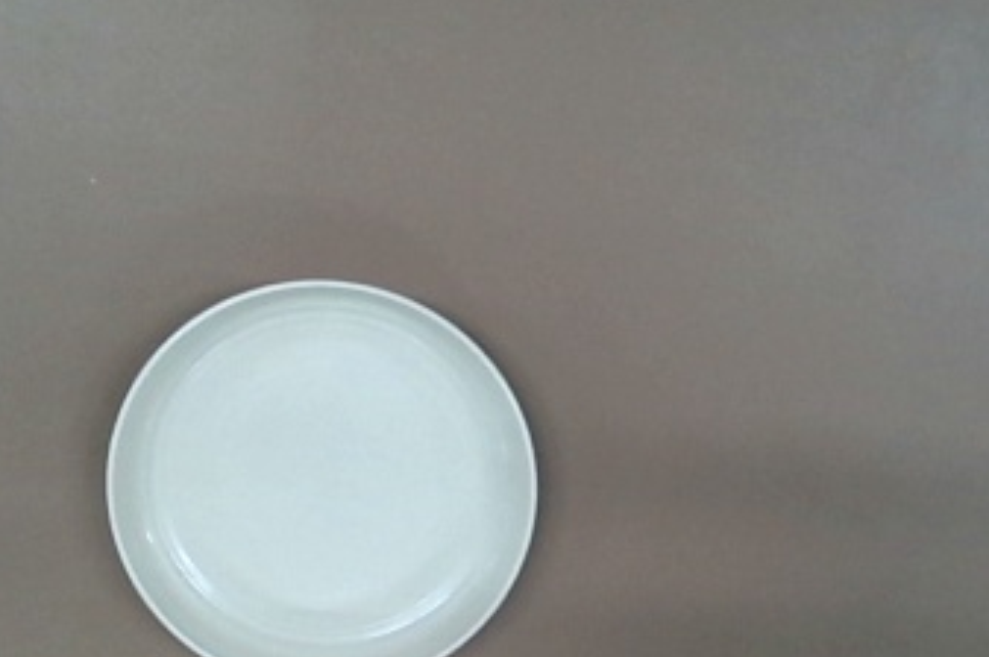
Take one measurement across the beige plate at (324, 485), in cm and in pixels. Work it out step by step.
Physical size ≈ 20.0 cm
Edges: (107, 488), (538, 488)
Size in the image = 538 - 107 = 431 px
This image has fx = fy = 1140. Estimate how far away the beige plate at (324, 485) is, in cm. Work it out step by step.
Distance from the camera = focal length × physical size / size in the image = 1140 × 20.0 / 431 = 52.9 cm
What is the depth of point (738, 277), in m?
0.530
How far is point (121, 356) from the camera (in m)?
0.532
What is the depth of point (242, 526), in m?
0.547
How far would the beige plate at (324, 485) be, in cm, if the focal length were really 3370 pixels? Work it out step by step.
Distance from the camera = focal length × physical size / size in the image = 3370 × 20.0 / 431 = 156.4 cm
